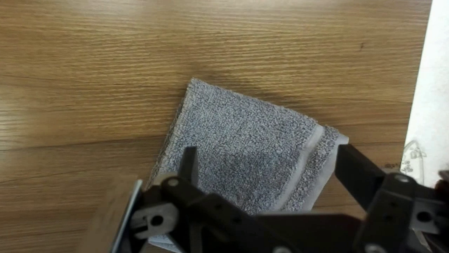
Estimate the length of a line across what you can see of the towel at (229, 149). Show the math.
Real size ≈ 16.9 cm
Edges: (169, 130), (326, 181)
Apparent size = √((326 - 169)² + (181 - 130)²) = 165 px
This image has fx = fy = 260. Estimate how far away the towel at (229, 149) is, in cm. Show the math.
Depth = focal length × real size / apparent size = 260 × 16.9 / 165 = 26.6 cm
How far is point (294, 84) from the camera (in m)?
0.269
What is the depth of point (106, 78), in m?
0.250
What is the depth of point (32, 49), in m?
0.238
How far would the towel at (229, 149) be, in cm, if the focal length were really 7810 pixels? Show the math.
Depth = focal length × real size / apparent size = 7810 × 16.9 / 165 = 799.9 cm
